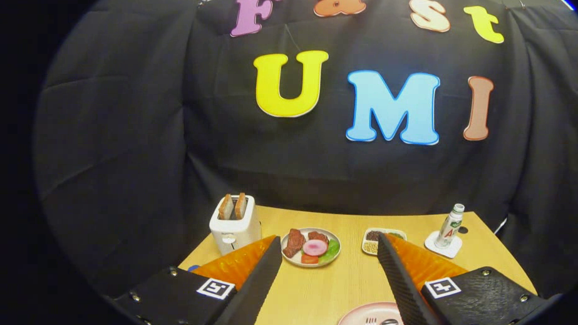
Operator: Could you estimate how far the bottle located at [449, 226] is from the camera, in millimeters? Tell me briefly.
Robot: I'd say 487 mm.
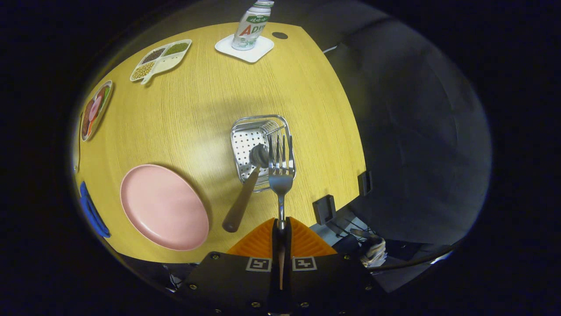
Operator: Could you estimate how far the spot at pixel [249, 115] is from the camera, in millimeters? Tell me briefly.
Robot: I'd say 266 mm.
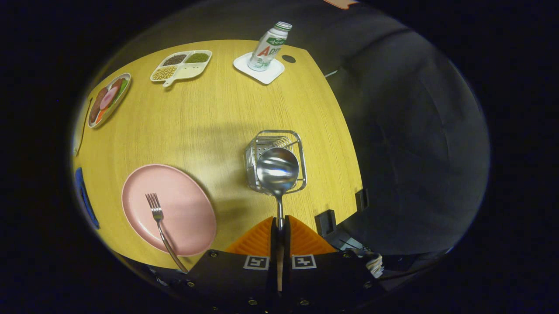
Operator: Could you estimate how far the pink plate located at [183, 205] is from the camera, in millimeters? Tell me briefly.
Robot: I'd say 206 mm.
